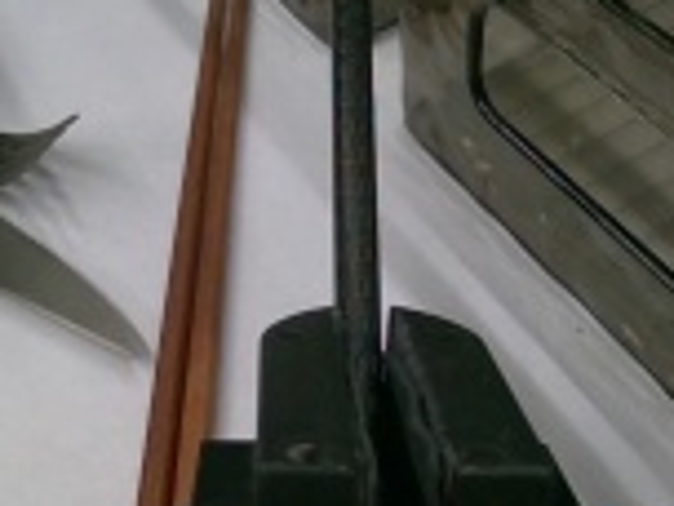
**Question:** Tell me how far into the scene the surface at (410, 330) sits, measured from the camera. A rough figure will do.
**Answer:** 4 inches

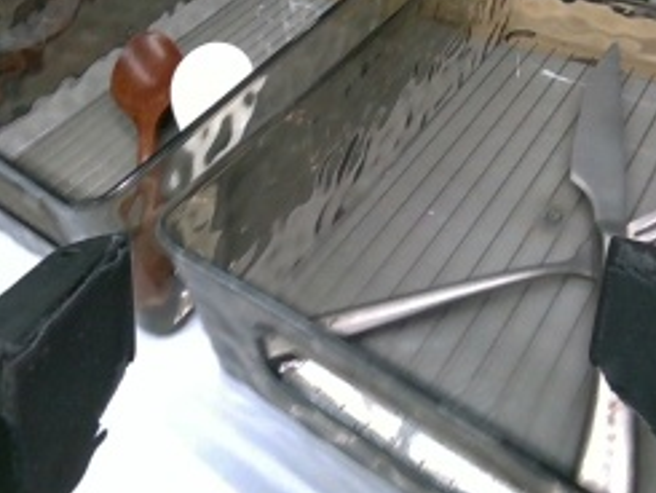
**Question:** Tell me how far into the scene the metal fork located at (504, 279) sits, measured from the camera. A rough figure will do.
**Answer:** 9 inches

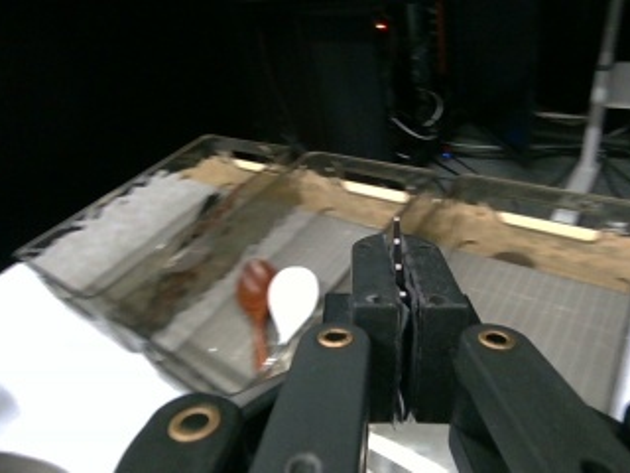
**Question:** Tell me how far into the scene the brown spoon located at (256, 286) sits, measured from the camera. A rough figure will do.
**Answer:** 16 inches

